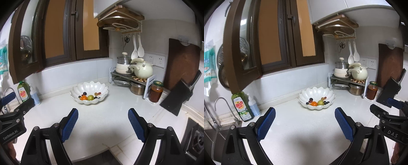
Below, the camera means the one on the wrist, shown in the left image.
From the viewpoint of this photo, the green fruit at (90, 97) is 20.1 in away.
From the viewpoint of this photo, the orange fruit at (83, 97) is 20.4 in away.
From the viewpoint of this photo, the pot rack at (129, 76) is 24.5 in away.
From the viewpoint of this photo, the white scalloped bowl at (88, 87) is 26.5 in away.
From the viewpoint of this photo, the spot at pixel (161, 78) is 20.2 in away.
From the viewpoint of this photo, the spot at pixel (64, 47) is 25.0 in away.
